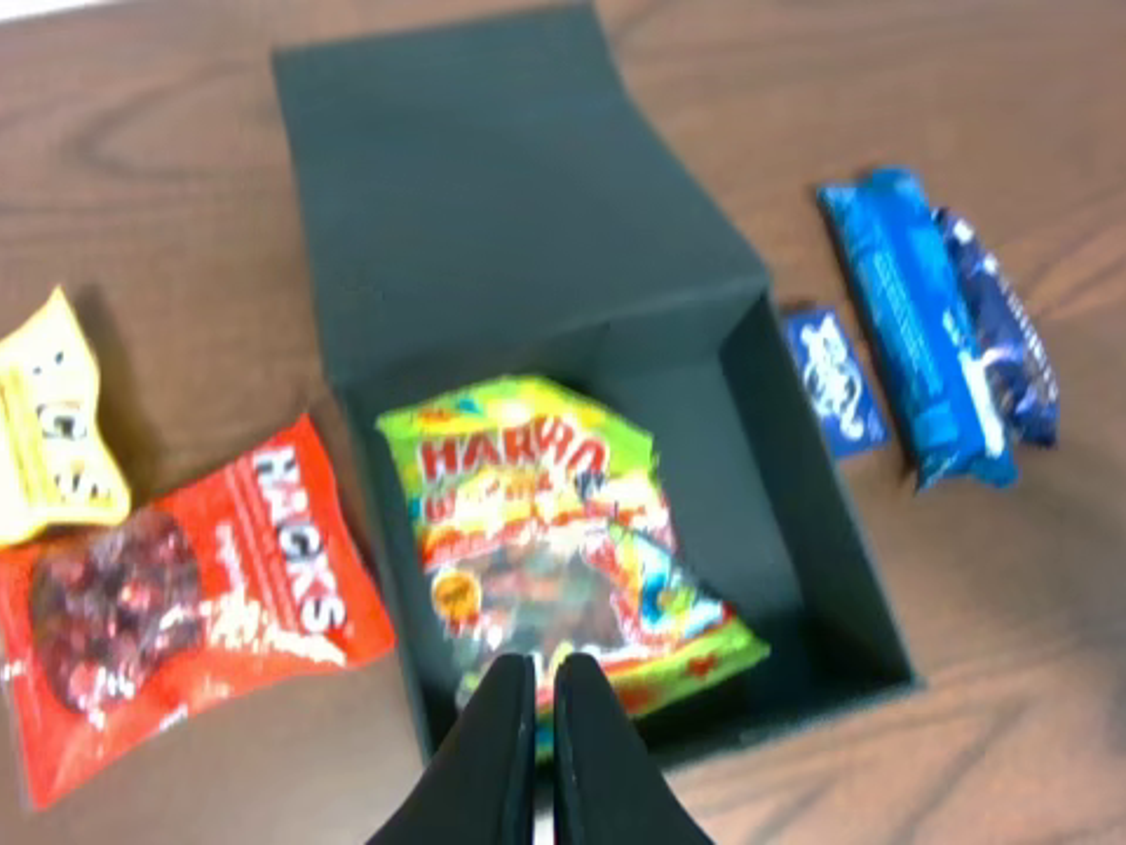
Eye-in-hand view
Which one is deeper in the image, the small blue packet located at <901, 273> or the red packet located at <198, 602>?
The small blue packet.
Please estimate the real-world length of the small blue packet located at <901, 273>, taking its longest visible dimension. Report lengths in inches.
6.8 in.
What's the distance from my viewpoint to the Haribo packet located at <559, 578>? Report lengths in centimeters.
34.7 cm.
